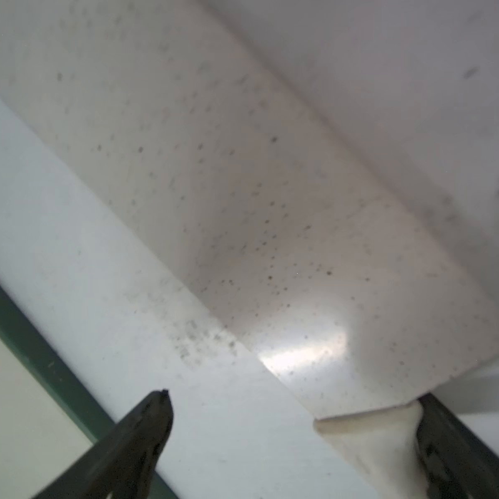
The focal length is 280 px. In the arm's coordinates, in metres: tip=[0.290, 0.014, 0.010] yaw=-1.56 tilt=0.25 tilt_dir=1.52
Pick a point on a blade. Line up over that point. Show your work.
Blade: at (227, 194)
Going straight down, the gripper lands at: (285, 394)
Error right in the image ~ -0.018 m
Error up in the image ~ 0.065 m
Image right, in the arm's axes = (cos(yaw), sin(yaw)) = (cos(-1.56), sin(-1.56)) = (0.011, -1.000)
Image up, in the arm's axes = (-sin(yaw), cos(yaw)) = (1.000, 0.011)
Move = error right * image right + error up * image up = -0.018 * (0.011, -1.000) + 0.065 * (1.000, 0.011) = (0.065, 0.019) m
Target = tip + move = (0.290, 0.014) + (0.065, 0.019) = (0.355, 0.033) m
Length of the move = sqrt(0.065**2 + 0.019**2) = 0.068 m
Already lined up (within 0.02 m)? 0.068 >= 0.02, so no
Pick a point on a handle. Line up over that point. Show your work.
Handle: at (374, 445)
Going straight down, the gripper lands at: (285, 394)
Error right in the image ~ 0.030 m
Error up in the image ~ -0.001 m
Image right, in the arm's axes = (cos(yaw), sin(yaw)) = (cos(-1.56), sin(-1.56)) = (0.011, -1.000)
Image up, in the arm's axes = (-sin(yaw), cos(yaw)) = (1.000, 0.011)
Move = error right * image right + error up * image up = 0.030 * (0.011, -1.000) + (-0.001) * (1.000, 0.011) = (-0.001, -0.030) m
Target = tip + move = (0.290, 0.014) + (-0.001, -0.030) = (0.289, -0.016) m
Length of the move = sqrt((-0.001)**2 + (-0.030)**2) = 0.030 m
Already lined up (within 0.02 m)? 0.030 >= 0.02, so no
